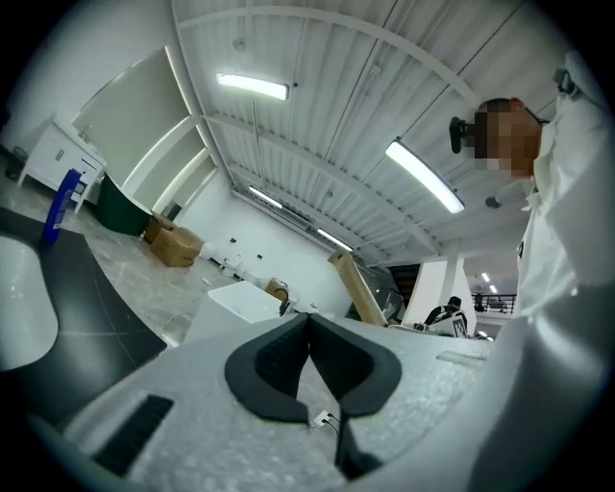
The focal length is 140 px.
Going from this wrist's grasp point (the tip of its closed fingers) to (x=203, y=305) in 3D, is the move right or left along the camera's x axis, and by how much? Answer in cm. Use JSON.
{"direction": "left", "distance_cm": 84.3}

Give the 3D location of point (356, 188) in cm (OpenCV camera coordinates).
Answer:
(79.8, -89.4, 228.2)

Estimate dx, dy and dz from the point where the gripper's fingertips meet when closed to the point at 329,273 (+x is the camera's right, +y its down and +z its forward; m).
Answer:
(0.699, 1.015, 4.719)

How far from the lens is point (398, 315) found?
11.975 feet

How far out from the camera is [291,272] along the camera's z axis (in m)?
4.717

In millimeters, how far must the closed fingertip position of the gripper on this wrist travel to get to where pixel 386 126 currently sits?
2034

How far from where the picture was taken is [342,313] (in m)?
4.643

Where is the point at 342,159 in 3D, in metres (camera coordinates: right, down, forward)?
(0.539, -1.311, 2.071)

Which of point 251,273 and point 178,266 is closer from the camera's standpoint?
point 178,266

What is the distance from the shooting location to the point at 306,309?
14.818ft

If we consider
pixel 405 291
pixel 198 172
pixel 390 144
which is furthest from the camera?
pixel 405 291

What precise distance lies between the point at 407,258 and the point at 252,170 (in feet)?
15.462

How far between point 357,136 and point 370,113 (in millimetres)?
368

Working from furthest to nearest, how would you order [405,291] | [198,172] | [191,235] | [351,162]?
[405,291] → [198,172] → [191,235] → [351,162]

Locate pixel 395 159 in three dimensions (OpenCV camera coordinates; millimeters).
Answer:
(939, -897, 1300)

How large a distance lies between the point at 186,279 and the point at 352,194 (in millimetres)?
3457

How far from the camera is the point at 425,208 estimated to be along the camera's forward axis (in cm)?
197.2

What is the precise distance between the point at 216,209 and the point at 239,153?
236.4 centimetres

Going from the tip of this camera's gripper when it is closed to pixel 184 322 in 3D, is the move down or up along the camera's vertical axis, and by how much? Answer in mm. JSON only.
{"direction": "down", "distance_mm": 801}

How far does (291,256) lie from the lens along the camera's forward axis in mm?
4815

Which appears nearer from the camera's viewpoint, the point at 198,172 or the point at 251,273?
the point at 198,172

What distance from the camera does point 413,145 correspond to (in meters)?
1.299

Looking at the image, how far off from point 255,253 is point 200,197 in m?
2.448

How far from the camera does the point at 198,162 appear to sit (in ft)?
9.411

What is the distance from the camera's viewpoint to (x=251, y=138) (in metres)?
2.541

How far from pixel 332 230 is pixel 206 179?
159.94 inches

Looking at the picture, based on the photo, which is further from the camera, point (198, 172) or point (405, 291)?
point (405, 291)
